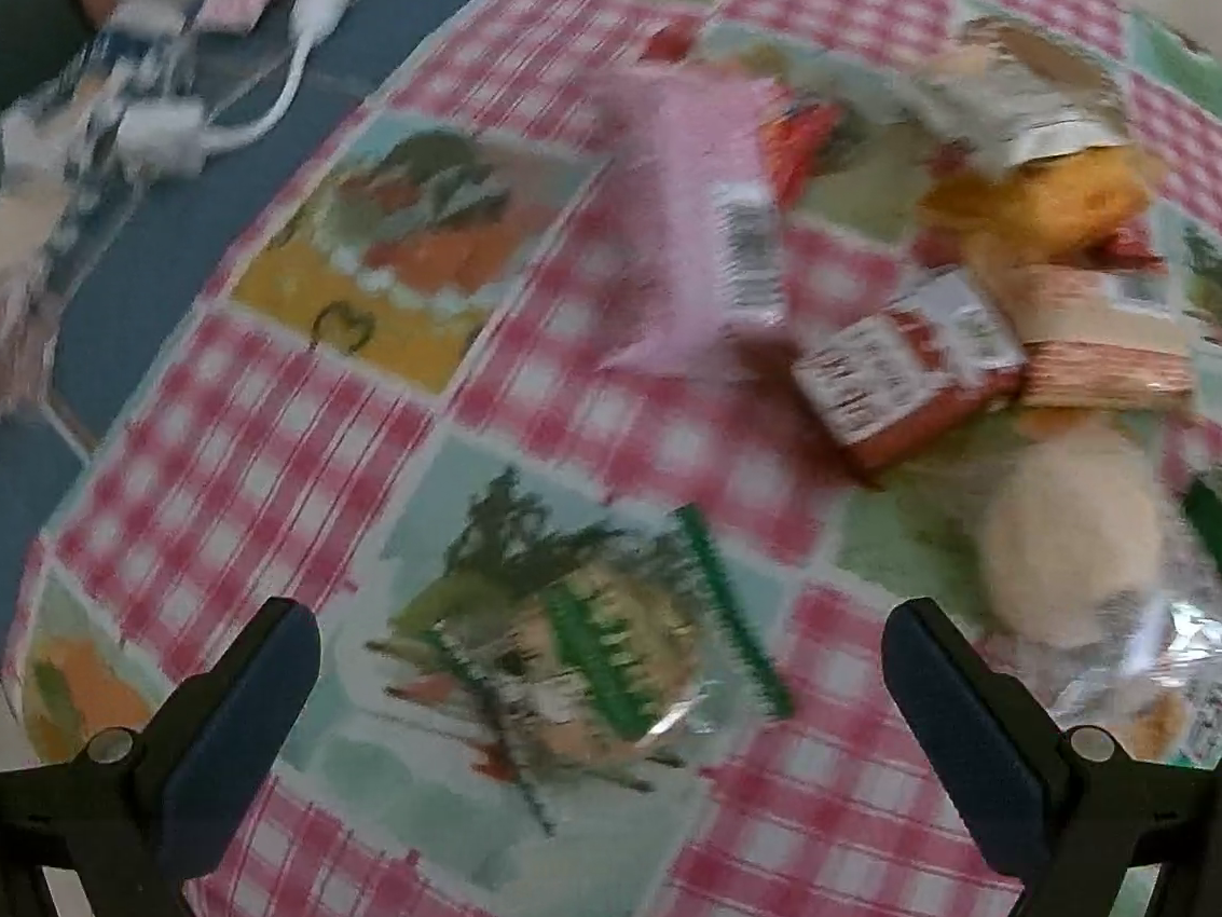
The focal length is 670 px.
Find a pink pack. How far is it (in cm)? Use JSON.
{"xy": [694, 209], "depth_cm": 18.7}
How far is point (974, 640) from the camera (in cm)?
16.8
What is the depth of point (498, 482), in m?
0.20
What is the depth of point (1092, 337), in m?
0.18
